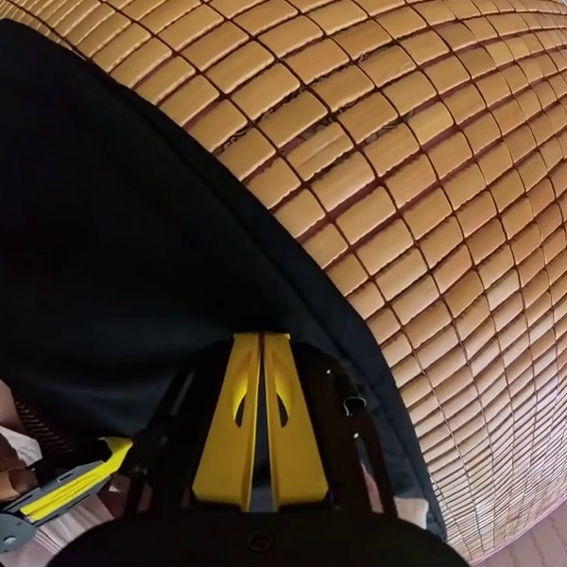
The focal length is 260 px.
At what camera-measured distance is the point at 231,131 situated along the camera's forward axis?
0.396ft

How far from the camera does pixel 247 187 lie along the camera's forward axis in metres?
0.128

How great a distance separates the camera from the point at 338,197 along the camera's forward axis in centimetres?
13.4

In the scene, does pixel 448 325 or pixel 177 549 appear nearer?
pixel 177 549

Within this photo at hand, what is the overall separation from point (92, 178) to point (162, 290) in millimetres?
75

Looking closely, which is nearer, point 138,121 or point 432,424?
point 138,121

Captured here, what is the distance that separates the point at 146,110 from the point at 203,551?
16.8 centimetres

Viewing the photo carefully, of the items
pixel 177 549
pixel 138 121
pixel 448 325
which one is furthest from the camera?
pixel 448 325

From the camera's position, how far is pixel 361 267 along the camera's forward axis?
0.145 meters

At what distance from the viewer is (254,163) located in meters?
0.125

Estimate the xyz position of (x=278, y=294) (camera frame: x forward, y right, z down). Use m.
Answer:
(0.139, -0.003, 0.006)

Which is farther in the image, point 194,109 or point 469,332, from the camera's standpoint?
point 469,332

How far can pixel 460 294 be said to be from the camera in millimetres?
155

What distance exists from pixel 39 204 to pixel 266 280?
5.69 inches

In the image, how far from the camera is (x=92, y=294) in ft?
0.426

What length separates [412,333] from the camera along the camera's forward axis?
0.517 ft

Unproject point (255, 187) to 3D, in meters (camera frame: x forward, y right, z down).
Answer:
(0.128, -0.013, -0.048)

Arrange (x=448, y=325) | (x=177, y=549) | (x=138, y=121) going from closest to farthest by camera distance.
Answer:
(x=177, y=549) < (x=138, y=121) < (x=448, y=325)

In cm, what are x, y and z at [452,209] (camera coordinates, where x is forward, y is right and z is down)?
(14.2, 10.1, -4.8)

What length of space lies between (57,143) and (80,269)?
7.7cm

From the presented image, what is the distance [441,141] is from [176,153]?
0.470 feet

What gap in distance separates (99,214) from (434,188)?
0.606 ft

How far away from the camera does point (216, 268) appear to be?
13.4cm
